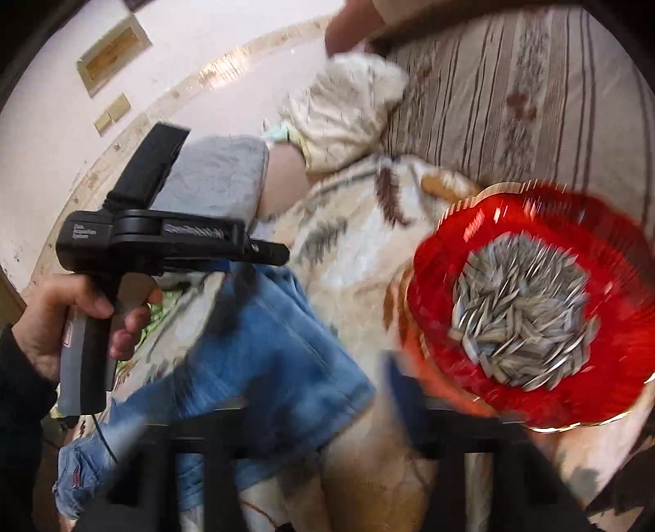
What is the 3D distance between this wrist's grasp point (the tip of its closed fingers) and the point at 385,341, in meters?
0.083

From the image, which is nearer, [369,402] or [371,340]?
[369,402]

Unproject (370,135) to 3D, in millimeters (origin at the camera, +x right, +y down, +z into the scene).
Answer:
(93, -367, 521)

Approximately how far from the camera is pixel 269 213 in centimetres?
60.9

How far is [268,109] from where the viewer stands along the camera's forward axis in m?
0.718

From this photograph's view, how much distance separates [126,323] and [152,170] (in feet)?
0.327

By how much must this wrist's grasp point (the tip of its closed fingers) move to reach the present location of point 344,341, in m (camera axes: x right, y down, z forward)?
(0.010, 0.011, 0.095)

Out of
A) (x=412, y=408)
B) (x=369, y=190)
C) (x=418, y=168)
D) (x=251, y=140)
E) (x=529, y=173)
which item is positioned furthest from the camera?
(x=251, y=140)

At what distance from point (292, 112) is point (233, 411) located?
73.3 cm

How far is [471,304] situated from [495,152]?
0.220 metres

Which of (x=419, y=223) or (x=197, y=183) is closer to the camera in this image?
(x=419, y=223)

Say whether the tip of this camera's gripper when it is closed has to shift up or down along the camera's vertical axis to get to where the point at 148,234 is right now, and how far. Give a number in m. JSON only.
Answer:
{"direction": "up", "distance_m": 0.064}

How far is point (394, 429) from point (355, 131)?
23.87 inches

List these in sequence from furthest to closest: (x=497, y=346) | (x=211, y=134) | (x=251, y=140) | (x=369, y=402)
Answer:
1. (x=211, y=134)
2. (x=251, y=140)
3. (x=369, y=402)
4. (x=497, y=346)

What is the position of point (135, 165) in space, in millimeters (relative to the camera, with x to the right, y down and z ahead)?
(-120, -75, 105)

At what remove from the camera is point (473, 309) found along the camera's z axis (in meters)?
0.169

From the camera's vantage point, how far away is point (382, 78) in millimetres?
408

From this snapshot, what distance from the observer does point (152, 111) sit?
1.854ft

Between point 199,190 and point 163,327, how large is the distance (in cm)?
31.5

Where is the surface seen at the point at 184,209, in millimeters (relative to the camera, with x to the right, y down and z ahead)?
(-323, -174, 465)

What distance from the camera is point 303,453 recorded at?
0.485 feet

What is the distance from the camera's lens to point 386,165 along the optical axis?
472 millimetres

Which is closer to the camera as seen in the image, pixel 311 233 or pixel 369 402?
pixel 369 402

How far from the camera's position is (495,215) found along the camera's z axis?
0.628 ft

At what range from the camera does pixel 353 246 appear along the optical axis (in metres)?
0.328

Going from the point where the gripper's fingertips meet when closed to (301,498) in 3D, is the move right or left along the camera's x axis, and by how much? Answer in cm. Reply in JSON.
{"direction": "left", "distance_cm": 2.1}

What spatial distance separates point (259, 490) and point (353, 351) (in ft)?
0.463
